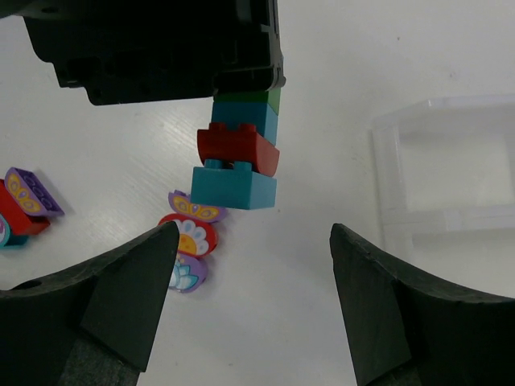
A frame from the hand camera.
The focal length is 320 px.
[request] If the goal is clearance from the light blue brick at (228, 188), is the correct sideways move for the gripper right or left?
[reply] right
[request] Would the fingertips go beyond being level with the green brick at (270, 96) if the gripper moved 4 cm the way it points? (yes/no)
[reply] no
